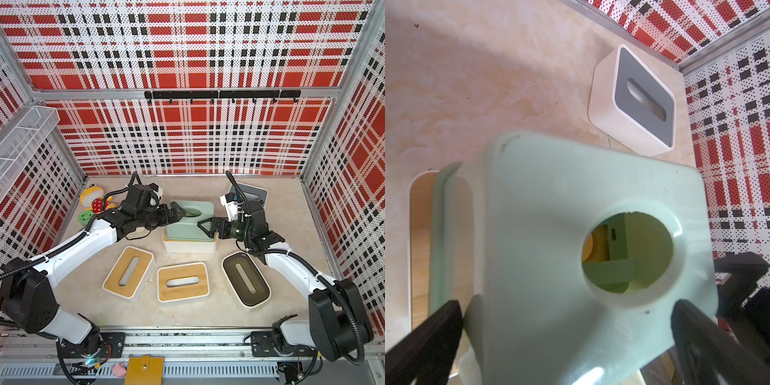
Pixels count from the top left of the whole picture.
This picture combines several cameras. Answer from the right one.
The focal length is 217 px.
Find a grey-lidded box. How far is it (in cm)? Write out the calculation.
Pixel: (643, 96)
Edges: (595, 70), (672, 147)
Apparent size = √((672 - 595)² + (147 - 70)²) = 109 px
True size ≈ 19.9 cm
Distance from the camera = focal length × true size / apparent size = 217 × 19.9 / 109 = 39.6 cm
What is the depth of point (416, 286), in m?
0.137
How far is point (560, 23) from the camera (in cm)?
36.9
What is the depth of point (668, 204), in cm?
13.6
